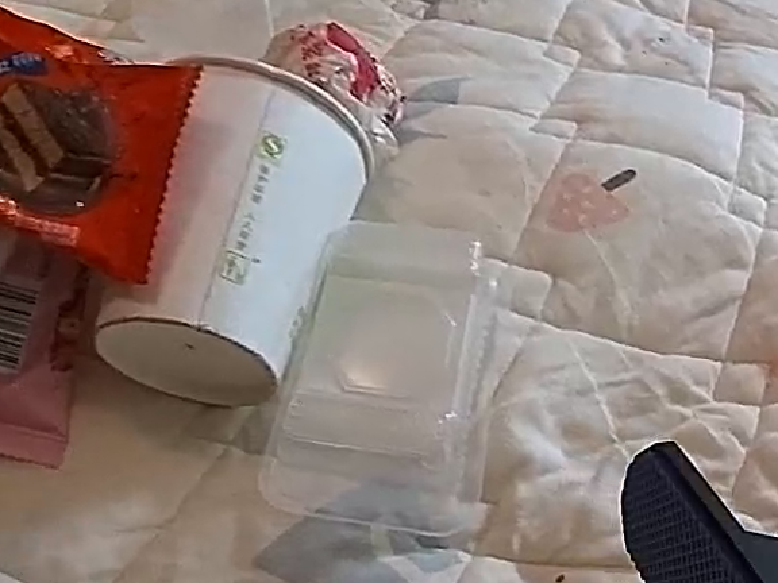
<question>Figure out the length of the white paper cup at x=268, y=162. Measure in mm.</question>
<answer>~100 millimeters</answer>
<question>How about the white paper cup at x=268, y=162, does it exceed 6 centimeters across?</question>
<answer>No</answer>
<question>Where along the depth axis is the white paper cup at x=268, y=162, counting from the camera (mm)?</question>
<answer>~229 millimeters</answer>
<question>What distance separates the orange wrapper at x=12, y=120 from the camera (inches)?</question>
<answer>~8.6 inches</answer>
